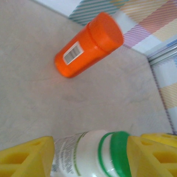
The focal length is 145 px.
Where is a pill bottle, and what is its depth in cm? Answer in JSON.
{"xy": [88, 44], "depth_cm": 19.1}
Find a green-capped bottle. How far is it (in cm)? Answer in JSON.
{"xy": [88, 155], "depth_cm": 12.9}
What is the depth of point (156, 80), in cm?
60.9
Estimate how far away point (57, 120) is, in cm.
21.2
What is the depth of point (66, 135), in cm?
21.4
